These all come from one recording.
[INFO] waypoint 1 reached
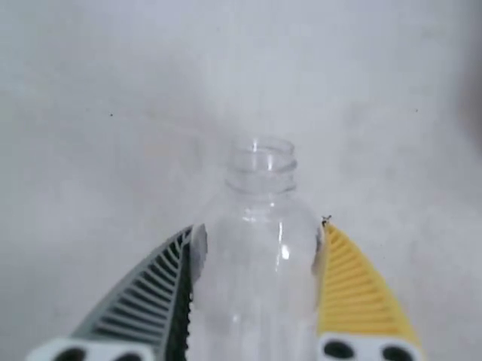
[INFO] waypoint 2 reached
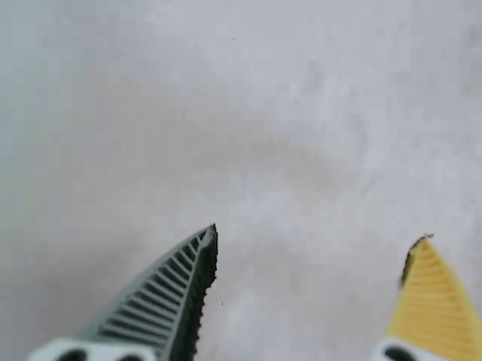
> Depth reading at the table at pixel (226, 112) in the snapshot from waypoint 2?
6.9 inches
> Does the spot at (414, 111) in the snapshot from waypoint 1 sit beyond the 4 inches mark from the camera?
yes
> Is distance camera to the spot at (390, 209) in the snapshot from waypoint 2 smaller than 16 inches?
yes
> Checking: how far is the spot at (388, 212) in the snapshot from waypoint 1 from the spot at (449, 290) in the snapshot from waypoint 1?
2.0 inches
